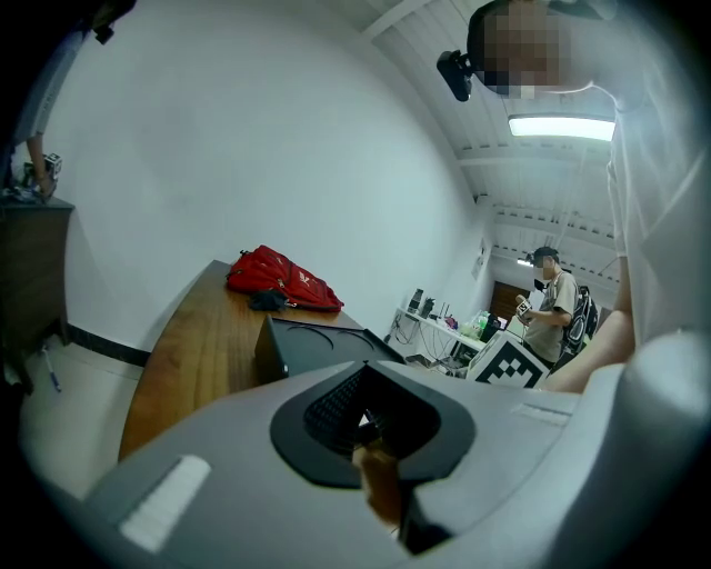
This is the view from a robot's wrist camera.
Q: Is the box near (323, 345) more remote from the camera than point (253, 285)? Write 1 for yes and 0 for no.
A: 0
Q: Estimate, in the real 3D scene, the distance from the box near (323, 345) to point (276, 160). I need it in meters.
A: About 0.891 meters
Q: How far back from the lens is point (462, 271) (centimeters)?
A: About 216.1 centimeters
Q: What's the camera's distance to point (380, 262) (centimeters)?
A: About 130.0 centimeters
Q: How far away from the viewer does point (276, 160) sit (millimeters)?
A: About 673 millimeters
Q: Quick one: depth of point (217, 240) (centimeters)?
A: About 63.6 centimeters
